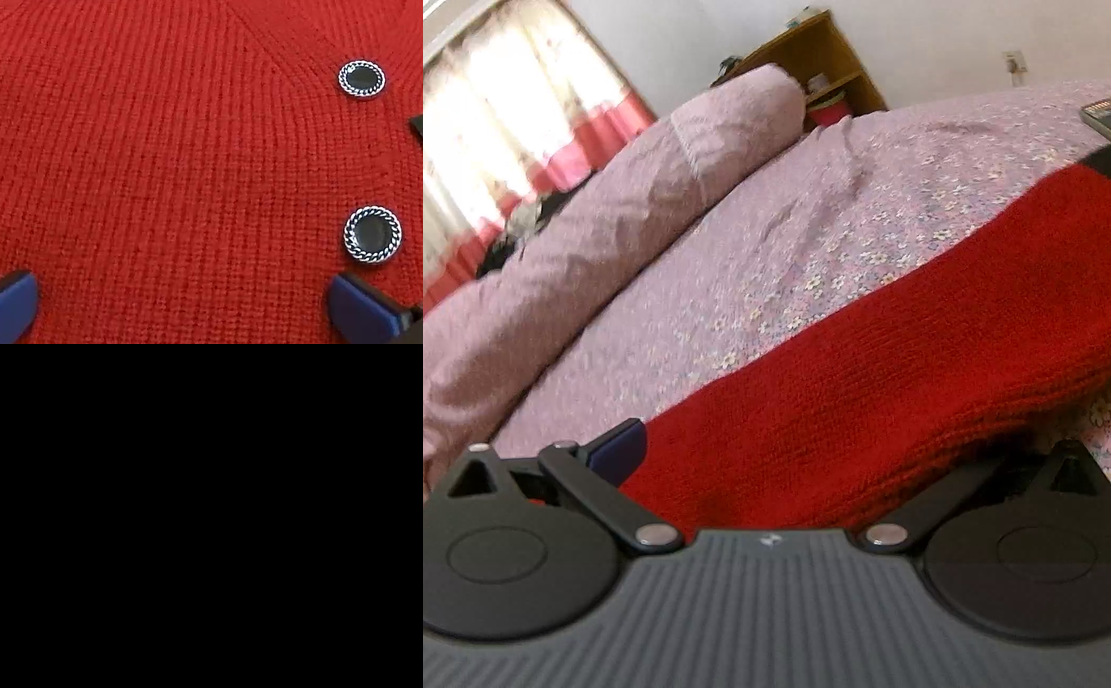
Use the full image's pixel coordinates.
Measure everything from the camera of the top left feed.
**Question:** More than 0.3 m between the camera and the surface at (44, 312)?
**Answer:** No

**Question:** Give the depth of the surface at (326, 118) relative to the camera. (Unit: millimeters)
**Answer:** About 182 mm from the camera.

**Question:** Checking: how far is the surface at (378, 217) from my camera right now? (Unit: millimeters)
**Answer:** Looks like 154 mm.

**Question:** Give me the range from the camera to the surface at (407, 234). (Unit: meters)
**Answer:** Maybe 0.155 m.

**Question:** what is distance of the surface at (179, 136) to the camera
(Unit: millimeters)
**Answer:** It's roughly 170 mm from the lens.

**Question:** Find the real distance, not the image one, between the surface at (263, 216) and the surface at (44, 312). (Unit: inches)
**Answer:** Straight line: 3.1 in.

